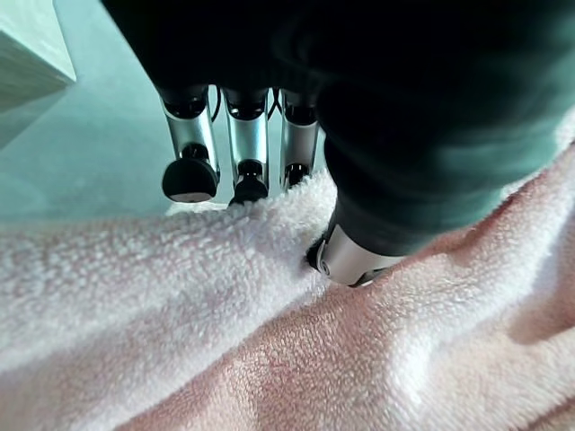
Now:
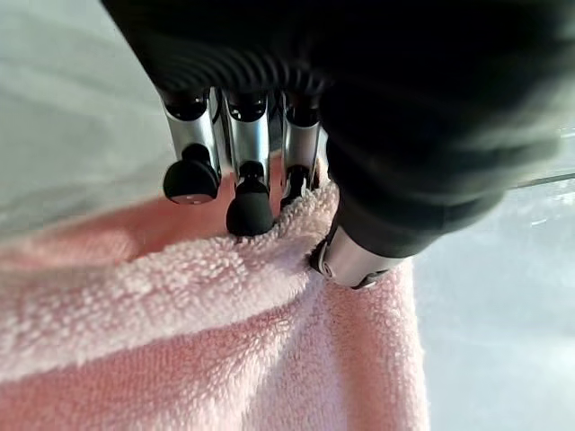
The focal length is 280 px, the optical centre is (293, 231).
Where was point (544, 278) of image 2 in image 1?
out of view
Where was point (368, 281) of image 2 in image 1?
on the gripper
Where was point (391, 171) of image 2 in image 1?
on the gripper
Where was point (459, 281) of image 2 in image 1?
out of view
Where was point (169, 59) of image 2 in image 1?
on the gripper
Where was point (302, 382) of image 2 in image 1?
out of view
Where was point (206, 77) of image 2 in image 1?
on the gripper
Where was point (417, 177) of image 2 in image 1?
on the gripper
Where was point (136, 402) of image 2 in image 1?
out of view
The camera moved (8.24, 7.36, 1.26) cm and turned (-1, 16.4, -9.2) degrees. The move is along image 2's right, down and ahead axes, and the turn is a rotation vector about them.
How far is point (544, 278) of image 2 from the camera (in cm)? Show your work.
Match in image 1: out of view, so can't triangulate
Depth ≈ 33.5 cm
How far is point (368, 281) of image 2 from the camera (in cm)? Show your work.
Match in image 1: it moves with the camera, so can't triangulate
Depth ≈ 11.3 cm
